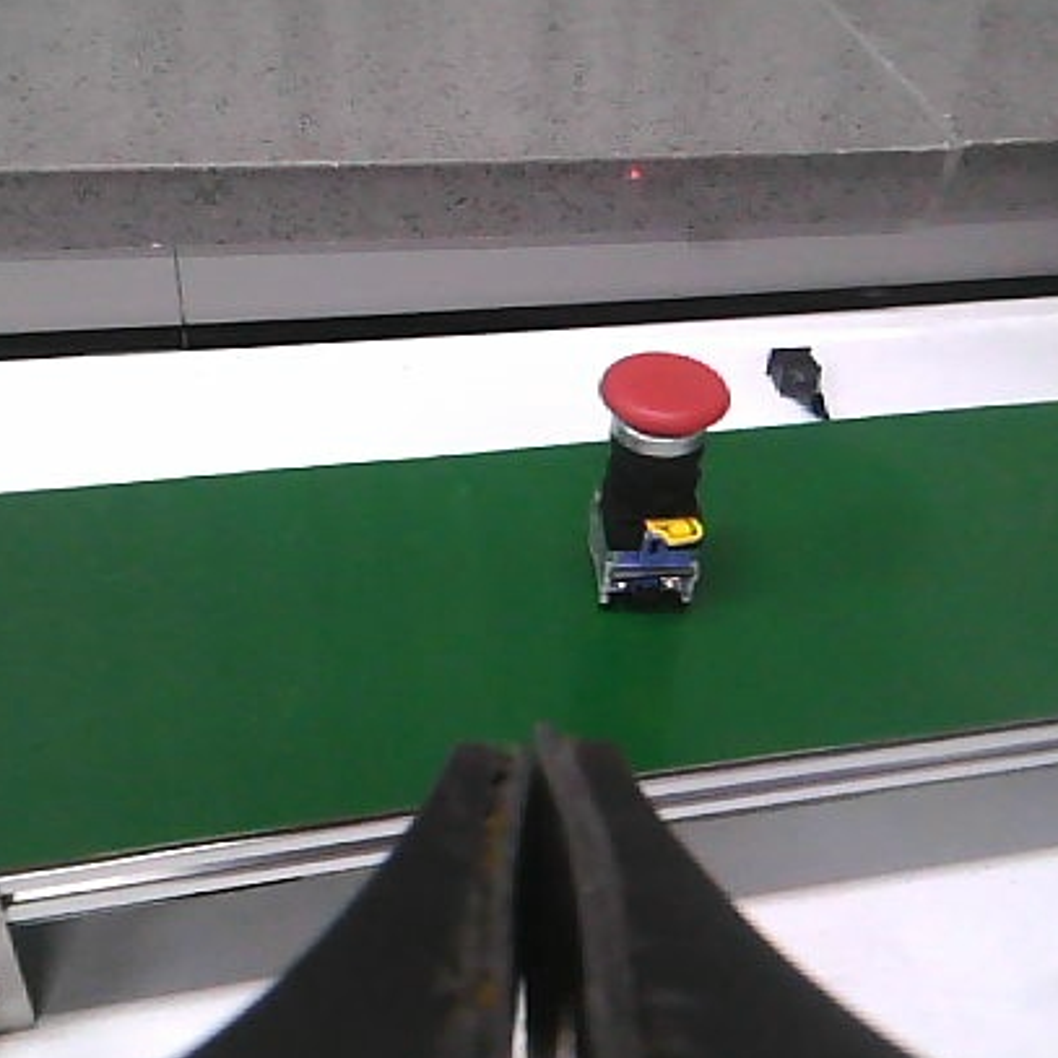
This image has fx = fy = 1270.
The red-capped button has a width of 37 millimeters.
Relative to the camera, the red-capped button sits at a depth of 366 millimeters.
